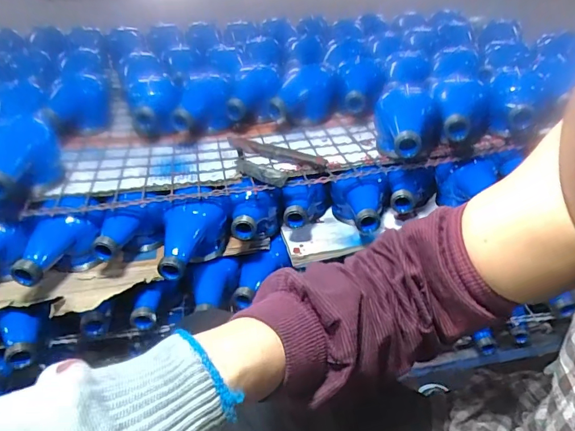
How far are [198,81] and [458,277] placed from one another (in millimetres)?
539

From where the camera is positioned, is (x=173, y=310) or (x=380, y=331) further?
(x=173, y=310)

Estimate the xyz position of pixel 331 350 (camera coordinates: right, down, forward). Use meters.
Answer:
(0.028, 0.086, 0.277)

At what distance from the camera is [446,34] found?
2.794ft

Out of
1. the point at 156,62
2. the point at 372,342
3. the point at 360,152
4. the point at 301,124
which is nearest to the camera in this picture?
the point at 372,342

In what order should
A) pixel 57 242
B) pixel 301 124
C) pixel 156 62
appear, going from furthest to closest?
pixel 156 62, pixel 301 124, pixel 57 242

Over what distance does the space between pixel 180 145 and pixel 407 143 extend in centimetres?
35.2

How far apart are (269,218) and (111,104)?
0.375 meters

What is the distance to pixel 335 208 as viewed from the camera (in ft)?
2.173

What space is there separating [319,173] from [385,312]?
1.047 feet

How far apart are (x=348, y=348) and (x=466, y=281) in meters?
0.093

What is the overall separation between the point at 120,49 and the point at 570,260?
907 millimetres

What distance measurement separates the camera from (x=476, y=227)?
0.940 feet

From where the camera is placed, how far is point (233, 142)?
2.233 feet

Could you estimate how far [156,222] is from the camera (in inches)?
22.78

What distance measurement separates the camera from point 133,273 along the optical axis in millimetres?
560

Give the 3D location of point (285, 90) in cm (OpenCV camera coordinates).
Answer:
(-0.3, -18.9, 65.8)

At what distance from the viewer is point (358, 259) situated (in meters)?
0.332

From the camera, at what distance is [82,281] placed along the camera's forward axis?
0.555 m

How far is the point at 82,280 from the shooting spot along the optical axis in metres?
0.557

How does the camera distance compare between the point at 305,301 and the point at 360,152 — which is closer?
the point at 305,301

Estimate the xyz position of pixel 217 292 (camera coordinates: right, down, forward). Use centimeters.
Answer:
(-9.9, 11.0, 62.0)

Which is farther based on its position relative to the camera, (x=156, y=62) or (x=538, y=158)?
(x=156, y=62)
